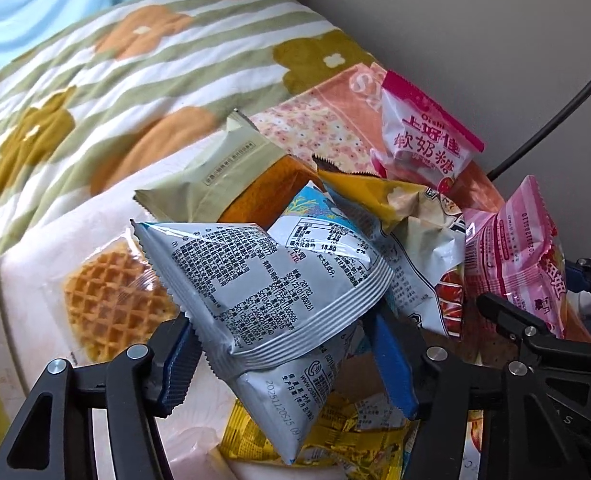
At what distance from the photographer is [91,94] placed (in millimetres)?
508

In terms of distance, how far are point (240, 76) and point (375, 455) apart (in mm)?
657

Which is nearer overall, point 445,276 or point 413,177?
point 445,276

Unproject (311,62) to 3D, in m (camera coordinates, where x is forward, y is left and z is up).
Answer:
(0.590, -0.040, 0.407)

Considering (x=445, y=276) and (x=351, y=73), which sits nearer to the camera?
(x=445, y=276)

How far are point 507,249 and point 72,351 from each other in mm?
313

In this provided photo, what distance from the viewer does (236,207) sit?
0.589 feet

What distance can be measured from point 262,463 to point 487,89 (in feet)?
2.49

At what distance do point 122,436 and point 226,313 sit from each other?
53 millimetres

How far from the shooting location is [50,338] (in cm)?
16.9

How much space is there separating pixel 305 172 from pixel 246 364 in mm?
144

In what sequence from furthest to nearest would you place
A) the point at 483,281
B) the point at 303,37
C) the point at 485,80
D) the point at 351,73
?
the point at 303,37 > the point at 485,80 > the point at 351,73 > the point at 483,281

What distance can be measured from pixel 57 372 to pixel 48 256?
8.21 inches

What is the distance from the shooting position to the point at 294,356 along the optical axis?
9.2 cm

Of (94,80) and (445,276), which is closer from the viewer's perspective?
(445,276)

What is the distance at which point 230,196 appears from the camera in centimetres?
18.0

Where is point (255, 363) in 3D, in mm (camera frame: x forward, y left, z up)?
(92, 13, -42)

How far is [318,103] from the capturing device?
0.30 metres

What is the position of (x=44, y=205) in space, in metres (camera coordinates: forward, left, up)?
(0.391, 0.460, 0.055)

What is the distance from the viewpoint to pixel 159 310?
0.18 meters

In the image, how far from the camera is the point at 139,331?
0.553ft

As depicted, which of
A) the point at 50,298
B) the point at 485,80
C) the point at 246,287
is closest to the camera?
the point at 246,287

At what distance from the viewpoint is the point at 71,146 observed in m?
0.45
